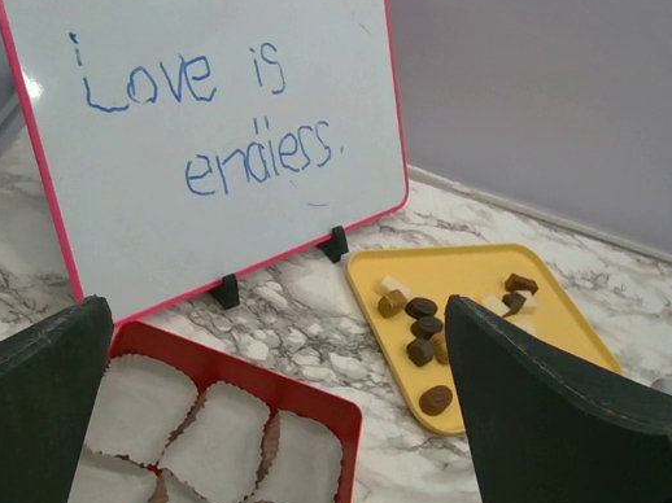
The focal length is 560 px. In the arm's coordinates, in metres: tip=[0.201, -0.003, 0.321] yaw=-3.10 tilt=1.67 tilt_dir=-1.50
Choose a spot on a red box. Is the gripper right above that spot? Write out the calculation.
Red box: at (208, 366)
Going straight down, the gripper lands: below the image
Gap right in the image ≈ 0.026 m
Gap up in the image ≈ 0.158 m
Image right, in the arm's axes = (cos(yaw), sin(yaw)) = (cos(-3.10), sin(-3.10)) = (-0.999, -0.042)
Image up, in the arm's axes = (-sin(yaw), cos(yaw)) = (0.042, -0.999)
Move = gap right × image right + gap up × image up = 0.026 × (-0.999, -0.042) + 0.158 × (0.042, -0.999) = (-0.019, -0.159) m
Goal = tip + move = (0.201, -0.003) + (-0.019, -0.159) = (0.182, -0.162) m
Distance to move = √((-0.019)² + (-0.159)²) = 0.160 m
Lined up (within 0.02 m)? 0.160 ≥ 0.02, so no
